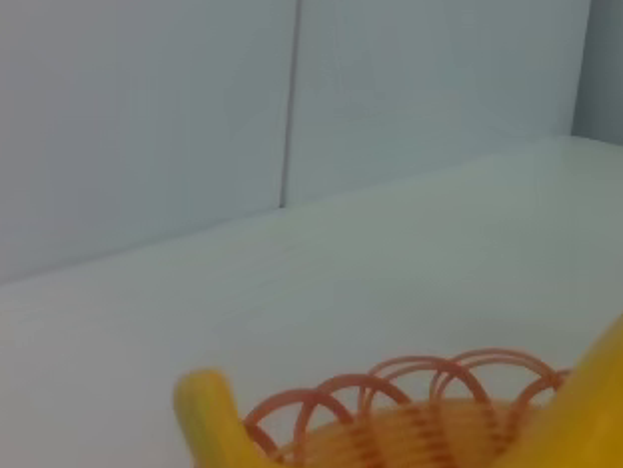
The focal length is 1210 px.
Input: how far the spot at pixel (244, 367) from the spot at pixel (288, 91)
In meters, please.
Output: About 0.216 m apart.
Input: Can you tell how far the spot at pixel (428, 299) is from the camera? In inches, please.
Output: It's about 22.7 in away.
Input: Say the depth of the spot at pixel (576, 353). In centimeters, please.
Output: 52.8 cm or so.
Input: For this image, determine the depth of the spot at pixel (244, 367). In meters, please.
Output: That's 0.487 m.
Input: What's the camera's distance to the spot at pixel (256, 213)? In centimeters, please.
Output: Around 67.5 cm.
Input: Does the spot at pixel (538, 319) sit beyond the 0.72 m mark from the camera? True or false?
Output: False.
